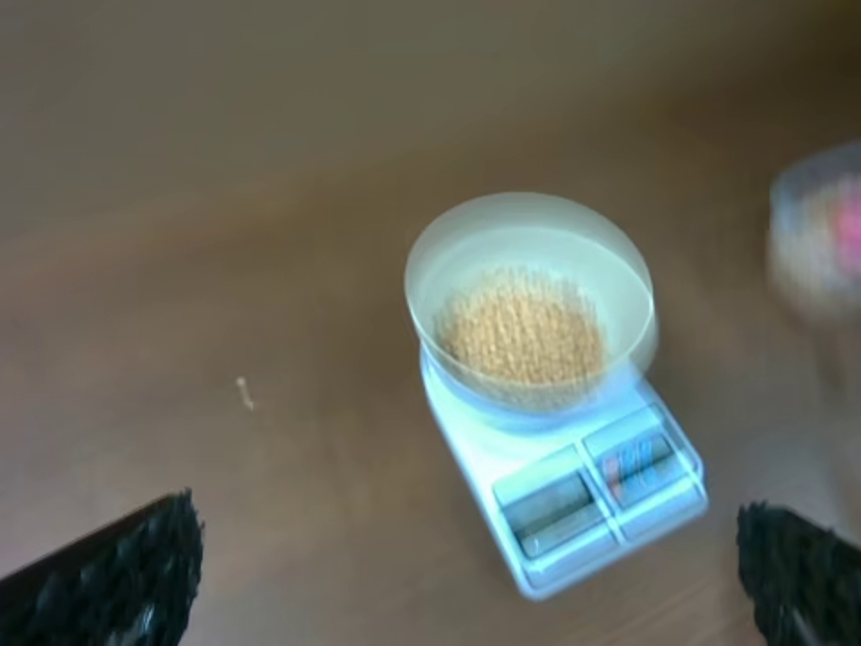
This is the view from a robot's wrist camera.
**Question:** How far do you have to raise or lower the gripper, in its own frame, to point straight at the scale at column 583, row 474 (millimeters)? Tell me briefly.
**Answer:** It's 197 millimetres down.

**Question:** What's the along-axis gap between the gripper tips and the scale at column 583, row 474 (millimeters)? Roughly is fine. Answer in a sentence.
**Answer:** Projected onto the approach axis, the distance from the fingertips to the scale at column 583, row 474 comes to 244 millimetres.

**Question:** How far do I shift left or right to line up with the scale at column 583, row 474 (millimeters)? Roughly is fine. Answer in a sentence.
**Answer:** The left/right displacement of the scale at column 583, row 474 relative to the tool tip is 69 millimetres to the right.

